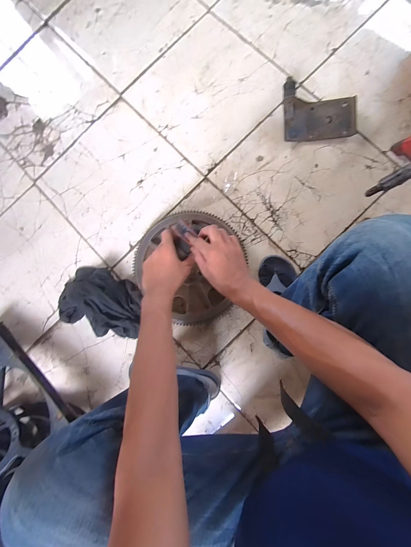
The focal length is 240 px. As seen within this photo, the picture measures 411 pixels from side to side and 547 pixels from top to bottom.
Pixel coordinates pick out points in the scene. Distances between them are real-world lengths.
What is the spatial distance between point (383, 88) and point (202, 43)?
0.567 m

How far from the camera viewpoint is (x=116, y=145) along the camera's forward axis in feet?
2.502

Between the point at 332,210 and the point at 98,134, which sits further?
the point at 98,134

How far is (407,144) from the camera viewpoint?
2.100 feet

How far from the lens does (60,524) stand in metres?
0.223

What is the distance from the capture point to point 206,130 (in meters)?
0.731

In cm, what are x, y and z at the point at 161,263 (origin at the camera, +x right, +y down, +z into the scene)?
(-7.8, -1.8, 42.0)

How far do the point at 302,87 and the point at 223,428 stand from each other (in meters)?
1.016

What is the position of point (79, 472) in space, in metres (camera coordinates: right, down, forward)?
(-0.133, 0.211, 0.250)

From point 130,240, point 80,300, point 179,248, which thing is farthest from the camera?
point 130,240

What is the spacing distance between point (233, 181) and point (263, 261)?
0.261 m

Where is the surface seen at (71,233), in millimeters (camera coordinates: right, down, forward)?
(-428, -128, 758)

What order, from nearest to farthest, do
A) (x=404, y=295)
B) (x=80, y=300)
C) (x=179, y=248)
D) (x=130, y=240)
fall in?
(x=404, y=295) → (x=179, y=248) → (x=80, y=300) → (x=130, y=240)

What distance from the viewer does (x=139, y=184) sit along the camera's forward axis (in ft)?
2.454

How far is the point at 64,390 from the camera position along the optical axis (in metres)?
0.692

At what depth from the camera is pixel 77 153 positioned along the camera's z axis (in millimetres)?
775

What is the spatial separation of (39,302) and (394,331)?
86.7 cm

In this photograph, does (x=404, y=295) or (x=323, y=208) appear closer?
(x=404, y=295)

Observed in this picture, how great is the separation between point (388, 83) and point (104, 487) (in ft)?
3.621

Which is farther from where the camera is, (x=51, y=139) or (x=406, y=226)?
(x=51, y=139)

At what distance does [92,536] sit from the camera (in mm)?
229

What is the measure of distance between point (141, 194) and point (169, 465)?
687 millimetres

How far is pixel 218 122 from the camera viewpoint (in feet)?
2.393
